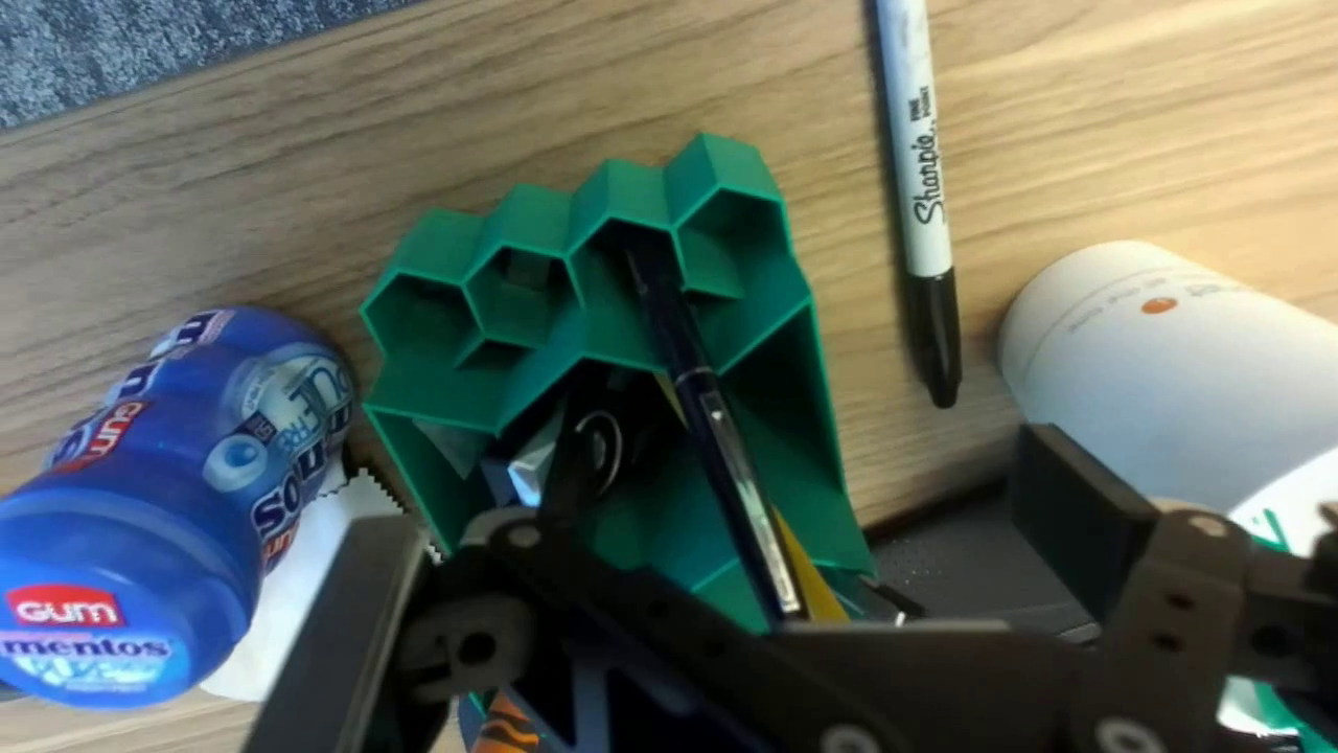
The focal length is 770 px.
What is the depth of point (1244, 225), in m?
0.219
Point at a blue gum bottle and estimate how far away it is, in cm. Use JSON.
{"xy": [167, 502], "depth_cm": 15.4}
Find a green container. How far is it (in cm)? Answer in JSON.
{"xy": [616, 204], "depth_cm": 17.4}
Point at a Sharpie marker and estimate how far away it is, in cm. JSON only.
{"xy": [921, 167], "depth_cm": 20.0}
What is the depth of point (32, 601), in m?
0.144
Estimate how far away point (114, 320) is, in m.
0.224
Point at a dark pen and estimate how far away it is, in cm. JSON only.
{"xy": [699, 374], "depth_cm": 16.0}
